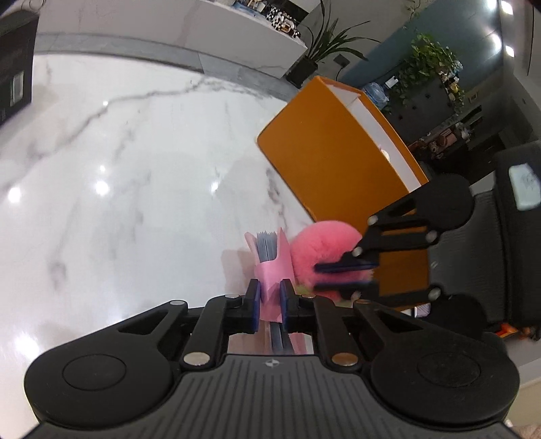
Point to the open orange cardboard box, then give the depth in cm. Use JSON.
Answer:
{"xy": [335, 162], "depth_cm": 26.0}

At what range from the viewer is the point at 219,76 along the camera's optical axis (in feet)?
3.602

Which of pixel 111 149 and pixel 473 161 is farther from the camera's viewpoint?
pixel 473 161

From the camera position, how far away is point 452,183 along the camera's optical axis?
0.142 m

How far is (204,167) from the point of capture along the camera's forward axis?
0.787 ft

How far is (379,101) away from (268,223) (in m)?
2.178

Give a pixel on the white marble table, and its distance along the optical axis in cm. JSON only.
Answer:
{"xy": [118, 169], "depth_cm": 18.1}

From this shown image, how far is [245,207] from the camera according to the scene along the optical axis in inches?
9.84

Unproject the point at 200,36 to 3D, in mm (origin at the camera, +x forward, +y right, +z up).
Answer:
(1011, -383, 985)

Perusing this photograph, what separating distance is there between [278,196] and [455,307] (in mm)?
217

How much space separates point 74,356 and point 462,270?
7.50 inches

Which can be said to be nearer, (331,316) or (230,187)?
(331,316)

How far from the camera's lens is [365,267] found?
189 millimetres

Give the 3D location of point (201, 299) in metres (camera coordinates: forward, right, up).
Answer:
(0.182, -0.054, -0.056)

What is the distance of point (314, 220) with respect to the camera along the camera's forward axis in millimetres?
304

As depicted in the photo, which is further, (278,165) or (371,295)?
(278,165)

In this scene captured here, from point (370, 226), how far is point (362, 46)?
7.174 ft

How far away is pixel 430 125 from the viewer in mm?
2587

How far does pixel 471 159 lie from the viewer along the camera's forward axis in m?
3.998
